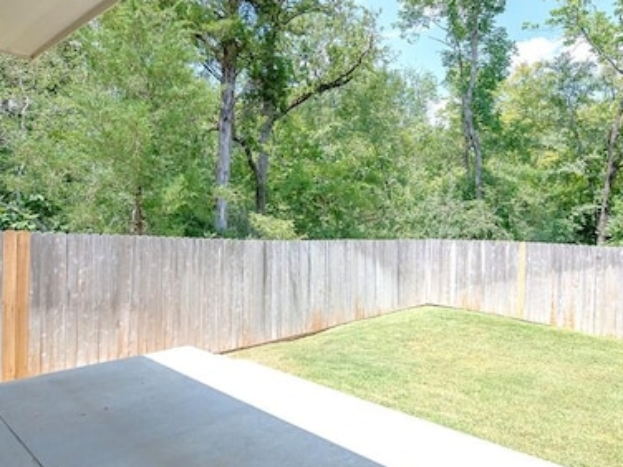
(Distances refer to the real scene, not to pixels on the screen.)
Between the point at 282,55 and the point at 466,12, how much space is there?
6.43 metres

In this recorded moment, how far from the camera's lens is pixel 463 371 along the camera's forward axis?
17.6ft

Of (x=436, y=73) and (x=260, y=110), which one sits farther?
(x=436, y=73)

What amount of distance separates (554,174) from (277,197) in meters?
7.68

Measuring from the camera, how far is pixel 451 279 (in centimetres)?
848

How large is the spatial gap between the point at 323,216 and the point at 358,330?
6.53 meters

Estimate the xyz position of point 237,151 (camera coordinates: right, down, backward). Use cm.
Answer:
(-188, -214, -1265)

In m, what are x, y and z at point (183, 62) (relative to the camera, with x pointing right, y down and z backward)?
(-2.22, -3.01, -8.56)

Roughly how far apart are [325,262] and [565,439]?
13.1 feet

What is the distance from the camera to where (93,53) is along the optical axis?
7.96m

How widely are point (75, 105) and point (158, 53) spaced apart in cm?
155

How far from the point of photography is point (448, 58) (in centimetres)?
1508

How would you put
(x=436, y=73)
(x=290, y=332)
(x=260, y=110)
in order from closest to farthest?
(x=290, y=332) → (x=260, y=110) → (x=436, y=73)

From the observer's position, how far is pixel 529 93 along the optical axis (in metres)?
14.1

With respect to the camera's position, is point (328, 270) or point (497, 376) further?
point (328, 270)

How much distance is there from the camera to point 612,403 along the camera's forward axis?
4.47 m

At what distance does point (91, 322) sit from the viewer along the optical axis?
15.1 ft

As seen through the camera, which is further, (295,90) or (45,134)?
(295,90)

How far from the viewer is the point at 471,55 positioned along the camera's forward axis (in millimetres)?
14485

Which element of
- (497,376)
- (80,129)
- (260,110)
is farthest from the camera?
(260,110)

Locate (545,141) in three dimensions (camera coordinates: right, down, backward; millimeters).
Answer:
(6652, -2606, -13272)

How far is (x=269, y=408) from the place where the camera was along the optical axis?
308 centimetres

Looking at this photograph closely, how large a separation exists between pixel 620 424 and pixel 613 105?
10381 millimetres
